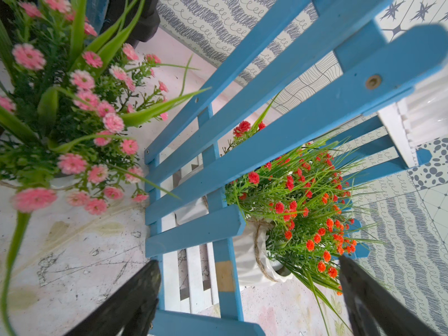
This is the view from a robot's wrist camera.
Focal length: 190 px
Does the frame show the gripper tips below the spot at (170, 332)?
no

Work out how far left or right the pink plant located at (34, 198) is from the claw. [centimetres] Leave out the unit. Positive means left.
+8.2

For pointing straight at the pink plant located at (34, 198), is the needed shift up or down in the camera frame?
up

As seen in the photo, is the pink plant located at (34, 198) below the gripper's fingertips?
no

